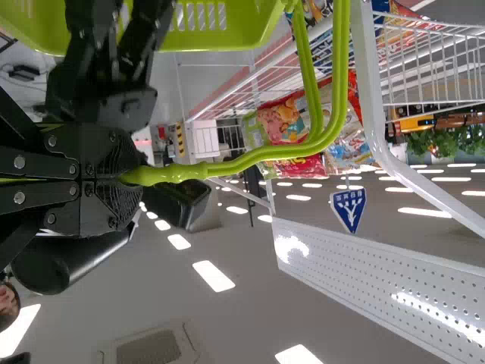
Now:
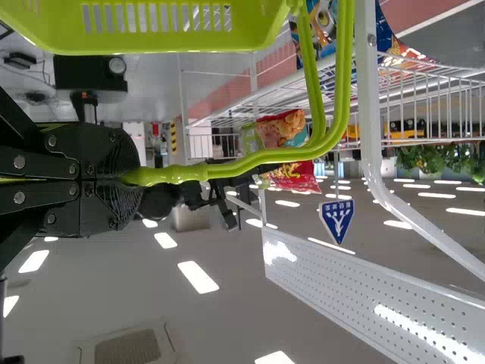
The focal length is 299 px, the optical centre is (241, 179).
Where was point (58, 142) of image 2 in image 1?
on the gripper
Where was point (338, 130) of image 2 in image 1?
moved
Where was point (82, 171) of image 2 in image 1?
on the gripper
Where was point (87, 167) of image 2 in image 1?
on the gripper
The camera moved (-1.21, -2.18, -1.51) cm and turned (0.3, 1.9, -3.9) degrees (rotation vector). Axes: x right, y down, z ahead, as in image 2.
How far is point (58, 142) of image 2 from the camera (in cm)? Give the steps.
Same point in image 1: it moves with the camera, so can't triangulate
Estimated depth ≈ 14.4 cm
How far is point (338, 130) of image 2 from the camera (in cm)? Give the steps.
Same point in image 1: it moved, so can't triangulate
Estimated depth ≈ 19.9 cm
